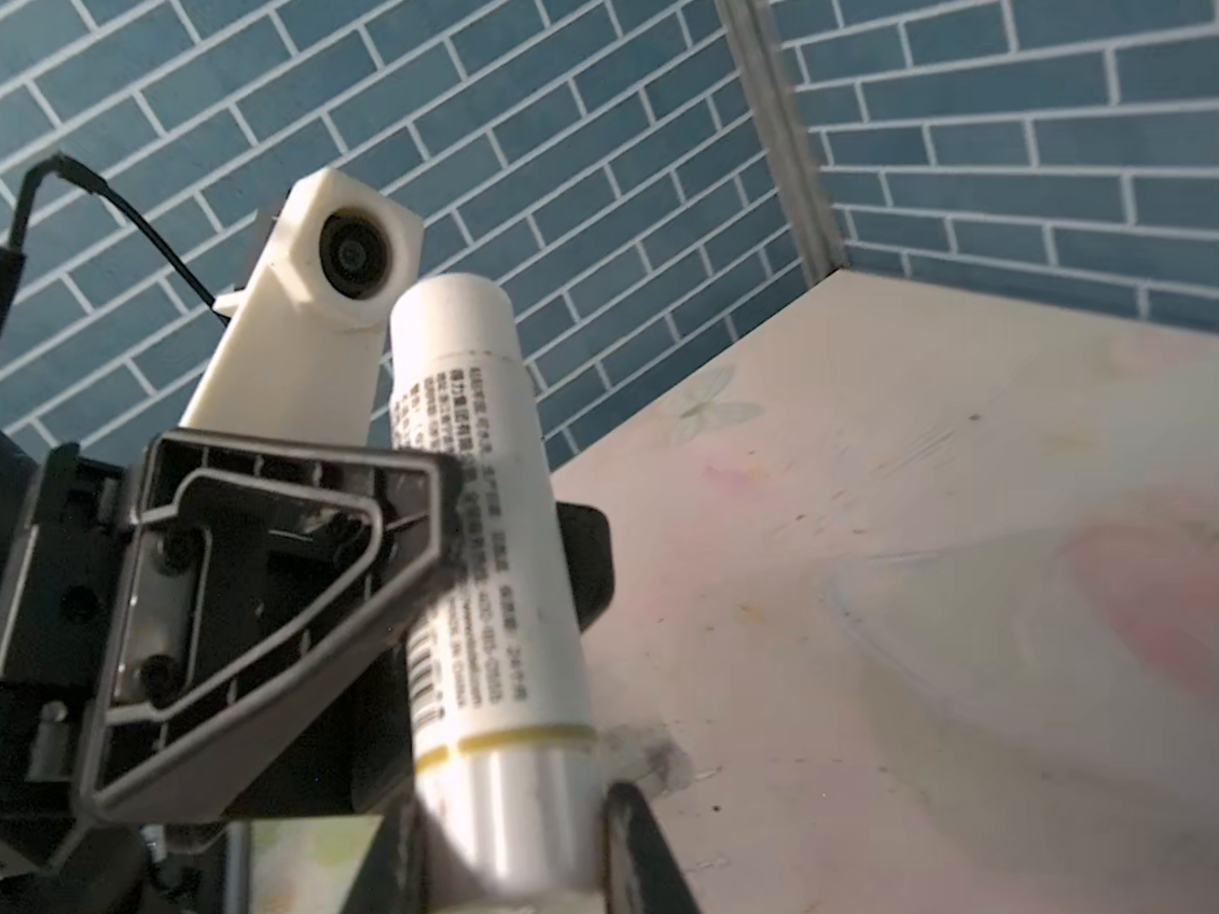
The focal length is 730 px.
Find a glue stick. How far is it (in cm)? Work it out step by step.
Pixel: (490, 515)
Opposite edges: (447, 273), (526, 901)
Apparent span = √((526 - 447)² + (901 - 273)²) = 633 px
True span ≈ 8.9 cm
Distance = focal length × true span / apparent span = 730 × 8.9 / 633 = 10.3 cm
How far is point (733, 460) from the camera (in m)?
0.601
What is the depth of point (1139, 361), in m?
0.475
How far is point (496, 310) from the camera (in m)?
0.129
